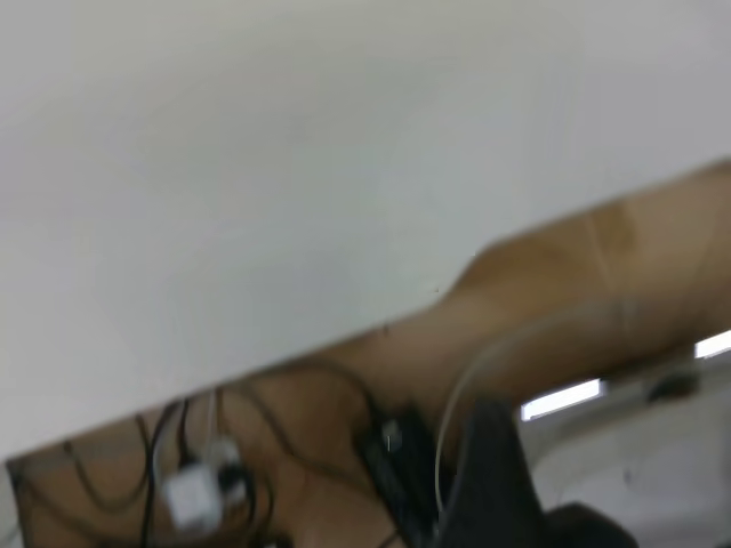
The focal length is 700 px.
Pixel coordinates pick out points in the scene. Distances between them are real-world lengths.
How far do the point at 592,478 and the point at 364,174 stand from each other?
0.796 ft

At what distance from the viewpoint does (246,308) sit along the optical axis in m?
0.44

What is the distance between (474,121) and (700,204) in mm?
156

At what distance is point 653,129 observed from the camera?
44.8 cm

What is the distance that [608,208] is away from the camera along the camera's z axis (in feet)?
1.49

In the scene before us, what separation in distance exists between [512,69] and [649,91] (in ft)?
0.29

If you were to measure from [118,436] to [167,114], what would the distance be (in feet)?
0.68

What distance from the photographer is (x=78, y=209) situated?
44.5cm

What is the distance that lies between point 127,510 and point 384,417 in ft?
0.57

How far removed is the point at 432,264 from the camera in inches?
17.47

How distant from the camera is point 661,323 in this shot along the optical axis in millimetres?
456

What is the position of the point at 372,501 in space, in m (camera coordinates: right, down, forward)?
(0.000, 0.140, 0.447)

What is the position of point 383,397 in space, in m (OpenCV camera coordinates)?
(0.006, 0.074, 0.448)

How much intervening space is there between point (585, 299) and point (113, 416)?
0.31 meters

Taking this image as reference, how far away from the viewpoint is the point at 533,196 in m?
0.45

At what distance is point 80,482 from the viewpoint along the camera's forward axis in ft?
1.47

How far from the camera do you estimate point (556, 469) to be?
0.45 meters

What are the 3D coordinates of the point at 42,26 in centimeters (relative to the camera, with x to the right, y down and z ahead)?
(-21.1, -16.4, 45.1)
